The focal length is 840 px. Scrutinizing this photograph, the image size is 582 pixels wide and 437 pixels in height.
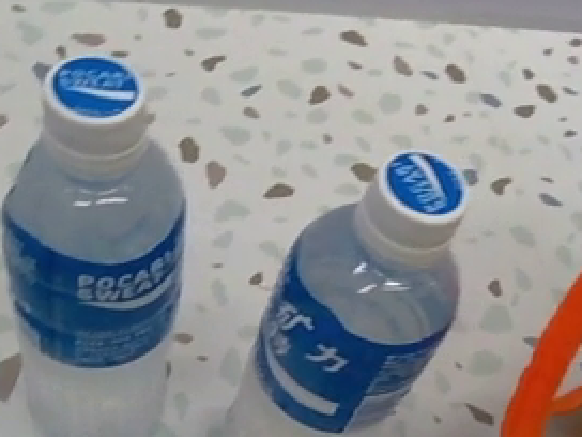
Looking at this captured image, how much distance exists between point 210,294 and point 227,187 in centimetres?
7.8

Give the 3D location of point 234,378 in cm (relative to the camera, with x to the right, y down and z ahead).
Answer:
(-3.0, 8.3, 43.0)

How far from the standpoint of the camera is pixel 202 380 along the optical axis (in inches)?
16.76

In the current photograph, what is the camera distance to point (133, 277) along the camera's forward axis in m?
0.28

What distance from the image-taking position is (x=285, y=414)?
0.32 m

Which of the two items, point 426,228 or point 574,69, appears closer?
point 426,228

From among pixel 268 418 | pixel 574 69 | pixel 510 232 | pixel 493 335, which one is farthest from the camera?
pixel 574 69

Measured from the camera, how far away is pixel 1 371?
16.01 inches

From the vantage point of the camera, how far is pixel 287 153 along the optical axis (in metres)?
0.54

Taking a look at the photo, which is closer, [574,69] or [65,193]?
[65,193]

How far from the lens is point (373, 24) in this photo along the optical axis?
0.64 meters

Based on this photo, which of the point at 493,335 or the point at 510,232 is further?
the point at 510,232

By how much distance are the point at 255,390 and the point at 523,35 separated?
1.448 feet

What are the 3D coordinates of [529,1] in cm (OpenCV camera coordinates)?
(19.3, -17.3, 70.0)

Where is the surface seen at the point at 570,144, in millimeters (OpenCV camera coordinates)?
(198, -51, 599)

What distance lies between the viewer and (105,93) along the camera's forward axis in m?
0.25

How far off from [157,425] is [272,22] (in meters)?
0.33

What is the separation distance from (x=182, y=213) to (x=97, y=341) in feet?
0.19

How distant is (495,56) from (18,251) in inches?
18.05

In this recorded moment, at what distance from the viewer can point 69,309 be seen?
0.28 meters

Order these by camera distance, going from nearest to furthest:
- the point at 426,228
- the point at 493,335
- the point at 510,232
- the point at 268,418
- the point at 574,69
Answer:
the point at 426,228
the point at 268,418
the point at 493,335
the point at 510,232
the point at 574,69

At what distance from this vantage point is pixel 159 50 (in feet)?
1.88

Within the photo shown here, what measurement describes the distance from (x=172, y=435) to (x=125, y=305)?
0.14 meters
